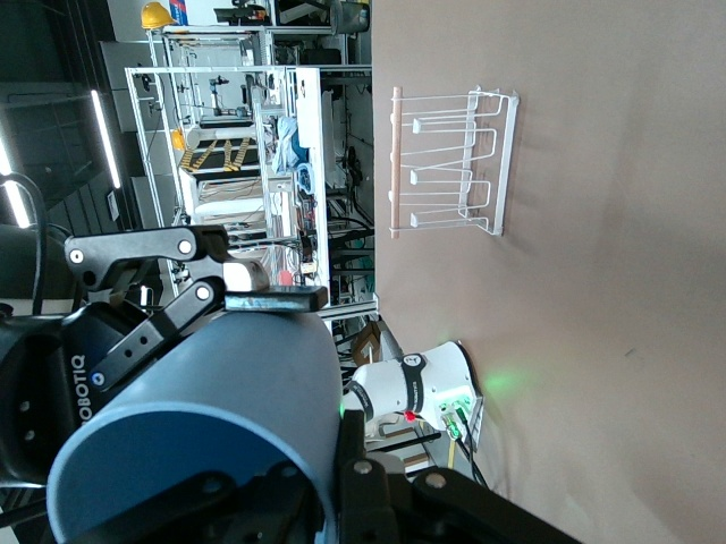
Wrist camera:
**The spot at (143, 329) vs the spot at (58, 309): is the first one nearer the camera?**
yes

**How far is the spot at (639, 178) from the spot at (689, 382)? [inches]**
Straight line: 9.0 inches.

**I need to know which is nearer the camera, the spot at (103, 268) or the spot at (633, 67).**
Looks like the spot at (103, 268).

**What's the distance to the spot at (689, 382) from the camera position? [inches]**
18.3 inches.

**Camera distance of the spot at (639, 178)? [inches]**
19.4 inches, roughly.

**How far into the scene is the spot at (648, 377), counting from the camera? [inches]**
I'd say 20.2 inches.

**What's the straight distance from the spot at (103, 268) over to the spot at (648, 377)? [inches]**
22.2 inches or so.

